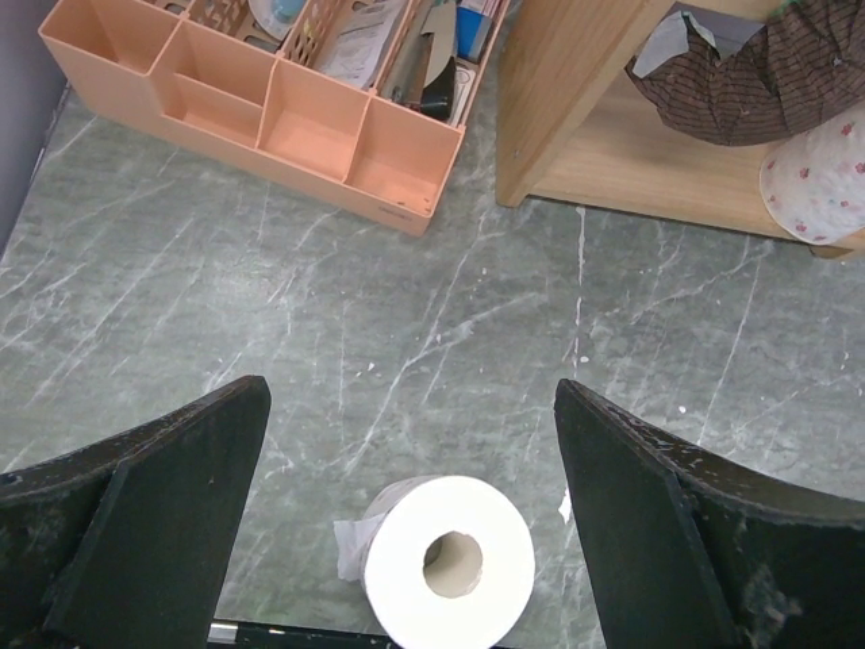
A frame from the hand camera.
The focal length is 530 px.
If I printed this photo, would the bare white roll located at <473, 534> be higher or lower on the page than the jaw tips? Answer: lower
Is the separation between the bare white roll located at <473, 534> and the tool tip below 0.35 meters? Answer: yes
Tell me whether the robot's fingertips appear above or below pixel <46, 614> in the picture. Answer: above
